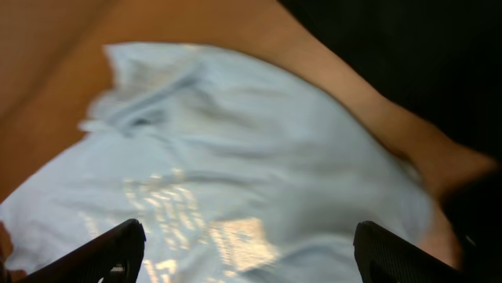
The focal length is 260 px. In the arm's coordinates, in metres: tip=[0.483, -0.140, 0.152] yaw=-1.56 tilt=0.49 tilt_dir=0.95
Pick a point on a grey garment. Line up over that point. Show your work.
Grey garment: pixel (222, 154)
Where the gripper would land: (316, 155)
Offset right in the picture ≈ -0.102 m
Offset up in the picture ≈ -0.009 m
Picture right, in the arm's axes = (cos(yaw), sin(yaw)) = (cos(-1.56), sin(-1.56)) = (0.011, -1.000)
Picture up, in the arm's axes = (-sin(yaw), cos(yaw)) = (1.000, 0.011)
Move = offset right · picture right + offset up · picture up = -0.102 · (0.011, -1.000) + (-0.009) · (1.000, 0.011) = (-0.010, 0.102) m
Goal = tip + move = (0.483, -0.140) + (-0.010, 0.102) = (0.473, -0.038) m
Distance to move = √((-0.010)² + 0.102²) = 0.102 m
Lined up before moving (within 0.02 m)? 0.102 ≥ 0.02, so no
